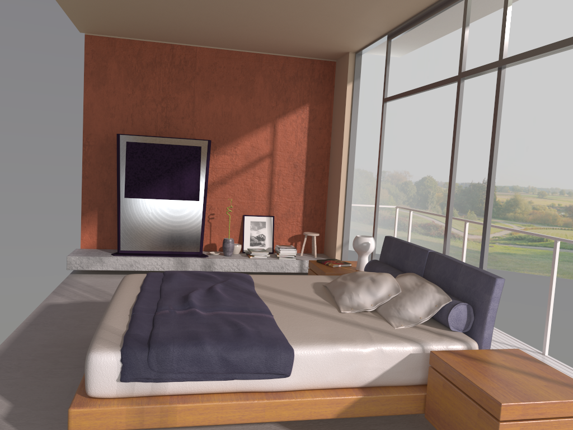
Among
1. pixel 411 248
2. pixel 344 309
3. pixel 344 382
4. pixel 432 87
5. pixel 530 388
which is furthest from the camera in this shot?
pixel 432 87

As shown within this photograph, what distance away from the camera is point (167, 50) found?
6.81m

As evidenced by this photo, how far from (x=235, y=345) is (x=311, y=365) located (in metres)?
0.44

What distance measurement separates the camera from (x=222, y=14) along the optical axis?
5426 mm

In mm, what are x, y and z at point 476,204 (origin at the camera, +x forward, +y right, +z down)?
(22044, 8439, -460)

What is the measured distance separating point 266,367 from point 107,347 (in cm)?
82

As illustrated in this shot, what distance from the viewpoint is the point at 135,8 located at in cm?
539

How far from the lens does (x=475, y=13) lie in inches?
194

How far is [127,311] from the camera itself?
10.3 ft

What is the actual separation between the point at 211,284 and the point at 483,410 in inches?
85.6

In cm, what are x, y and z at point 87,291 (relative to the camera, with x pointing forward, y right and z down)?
(568, -228, 87)

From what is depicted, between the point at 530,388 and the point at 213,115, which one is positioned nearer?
the point at 530,388

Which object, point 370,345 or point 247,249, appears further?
point 247,249

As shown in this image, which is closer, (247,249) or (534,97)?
(247,249)

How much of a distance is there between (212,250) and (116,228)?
1.37m

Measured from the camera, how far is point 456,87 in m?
22.2

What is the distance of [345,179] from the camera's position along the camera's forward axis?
693cm

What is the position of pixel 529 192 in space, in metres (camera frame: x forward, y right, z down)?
(21.05, 10.29, -0.96)

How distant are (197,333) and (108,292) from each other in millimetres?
3378

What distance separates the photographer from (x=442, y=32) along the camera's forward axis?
18.4ft

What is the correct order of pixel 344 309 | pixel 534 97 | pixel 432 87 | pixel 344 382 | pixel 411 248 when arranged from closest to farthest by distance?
pixel 344 382 < pixel 344 309 < pixel 411 248 < pixel 432 87 < pixel 534 97

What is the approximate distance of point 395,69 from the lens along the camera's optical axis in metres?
23.3

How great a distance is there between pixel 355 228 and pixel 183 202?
1872 centimetres
